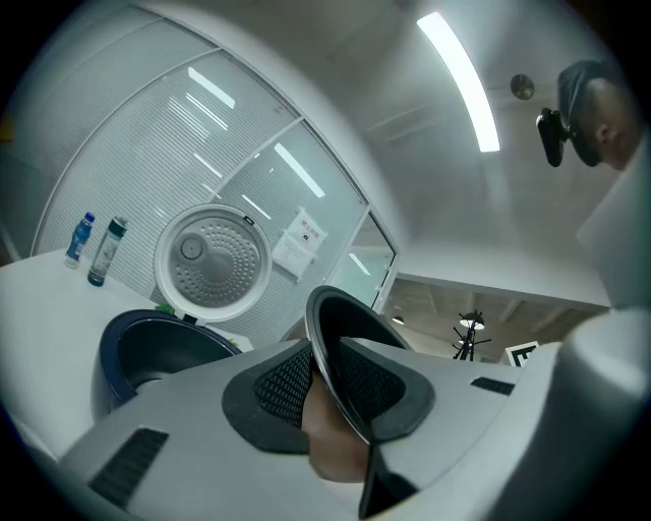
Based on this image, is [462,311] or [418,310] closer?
[462,311]

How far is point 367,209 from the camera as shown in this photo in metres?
1.64

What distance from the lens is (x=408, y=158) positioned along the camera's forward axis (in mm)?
1744

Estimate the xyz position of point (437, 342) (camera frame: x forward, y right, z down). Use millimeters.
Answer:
(4300, 3917, 2778)

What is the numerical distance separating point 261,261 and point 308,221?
0.91 m

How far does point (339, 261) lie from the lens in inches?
58.06

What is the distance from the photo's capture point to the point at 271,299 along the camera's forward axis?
1122 millimetres

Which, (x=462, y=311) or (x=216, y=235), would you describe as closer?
(x=216, y=235)

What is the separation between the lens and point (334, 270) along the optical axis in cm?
144.8

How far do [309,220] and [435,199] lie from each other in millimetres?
2082

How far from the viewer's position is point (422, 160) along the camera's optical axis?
5.485ft

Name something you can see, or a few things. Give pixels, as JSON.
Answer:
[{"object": "rice cooker", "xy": [153, 350]}]

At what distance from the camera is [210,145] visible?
721 millimetres

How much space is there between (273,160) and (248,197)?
356 millimetres

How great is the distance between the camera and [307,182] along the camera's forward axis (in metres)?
1.20

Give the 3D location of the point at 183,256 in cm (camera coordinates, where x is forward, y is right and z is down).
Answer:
(25.9, -29.9, -1.2)

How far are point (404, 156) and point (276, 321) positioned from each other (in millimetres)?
2518

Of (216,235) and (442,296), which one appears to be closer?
(216,235)
